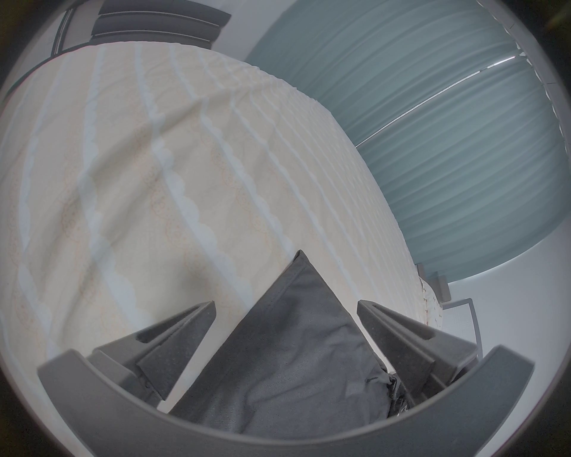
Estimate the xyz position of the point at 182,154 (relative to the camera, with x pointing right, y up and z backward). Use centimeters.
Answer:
(-10.3, 7.4, -12.8)

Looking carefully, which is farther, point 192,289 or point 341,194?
point 341,194

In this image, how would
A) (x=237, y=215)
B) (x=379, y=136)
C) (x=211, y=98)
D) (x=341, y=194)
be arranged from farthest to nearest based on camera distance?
(x=379, y=136)
(x=341, y=194)
(x=211, y=98)
(x=237, y=215)

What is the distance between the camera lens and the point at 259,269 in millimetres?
145

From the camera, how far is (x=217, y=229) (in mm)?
131

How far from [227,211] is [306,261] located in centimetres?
10.9

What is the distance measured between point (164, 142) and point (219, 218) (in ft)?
0.324

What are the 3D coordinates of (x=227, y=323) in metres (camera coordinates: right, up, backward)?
(-0.045, -0.076, -0.107)

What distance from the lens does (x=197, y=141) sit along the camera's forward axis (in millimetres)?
145

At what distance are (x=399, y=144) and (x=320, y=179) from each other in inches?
48.05

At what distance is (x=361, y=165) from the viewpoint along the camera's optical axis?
2.509ft

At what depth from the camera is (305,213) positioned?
0.227m

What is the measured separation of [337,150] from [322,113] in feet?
1.174

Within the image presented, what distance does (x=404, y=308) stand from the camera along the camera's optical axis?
454 mm

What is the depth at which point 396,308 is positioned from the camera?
384mm

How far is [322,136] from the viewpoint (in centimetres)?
47.0

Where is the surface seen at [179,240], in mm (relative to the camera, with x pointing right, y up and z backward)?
(-82, -9, -106)

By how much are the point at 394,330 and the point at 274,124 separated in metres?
0.350

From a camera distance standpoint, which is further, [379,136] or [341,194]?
[379,136]

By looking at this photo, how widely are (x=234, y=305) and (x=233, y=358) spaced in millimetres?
43

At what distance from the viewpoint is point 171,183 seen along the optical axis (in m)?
0.114

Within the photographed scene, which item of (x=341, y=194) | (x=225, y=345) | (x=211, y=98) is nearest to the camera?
(x=225, y=345)

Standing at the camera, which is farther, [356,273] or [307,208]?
[356,273]
